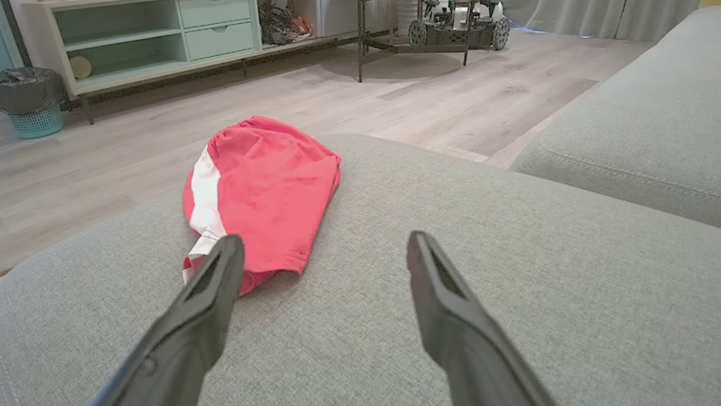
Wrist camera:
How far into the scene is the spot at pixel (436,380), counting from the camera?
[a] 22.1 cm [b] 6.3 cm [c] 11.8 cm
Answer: [a] 22.1 cm
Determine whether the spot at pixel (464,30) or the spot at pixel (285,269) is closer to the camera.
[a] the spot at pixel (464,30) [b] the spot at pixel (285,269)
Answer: [b] the spot at pixel (285,269)
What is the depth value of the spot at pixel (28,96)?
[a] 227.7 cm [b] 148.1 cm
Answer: [b] 148.1 cm
